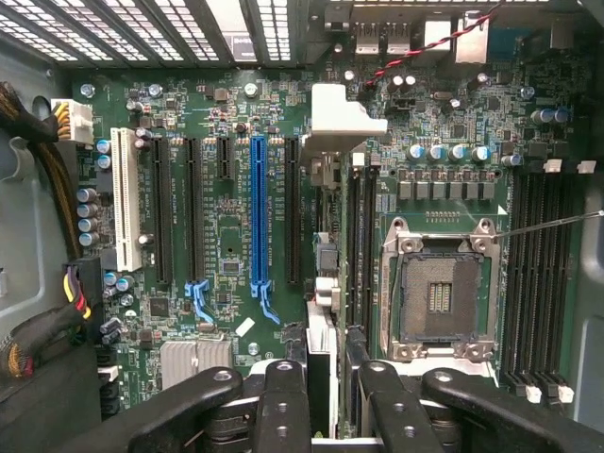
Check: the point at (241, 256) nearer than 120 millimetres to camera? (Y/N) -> N
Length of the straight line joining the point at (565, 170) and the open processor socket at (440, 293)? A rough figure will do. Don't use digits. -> one hundred three millimetres
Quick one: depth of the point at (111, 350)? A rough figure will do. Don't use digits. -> two hundred forty-three millimetres
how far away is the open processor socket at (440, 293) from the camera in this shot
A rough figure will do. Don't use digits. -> two hundred forty millimetres
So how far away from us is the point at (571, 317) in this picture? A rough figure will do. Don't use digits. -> two hundred forty-four millimetres
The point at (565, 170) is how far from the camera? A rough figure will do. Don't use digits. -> two hundred fifteen millimetres
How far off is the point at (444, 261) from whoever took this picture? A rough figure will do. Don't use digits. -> two hundred thirty-seven millimetres
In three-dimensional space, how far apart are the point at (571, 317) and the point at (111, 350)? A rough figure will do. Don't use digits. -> three hundred five millimetres
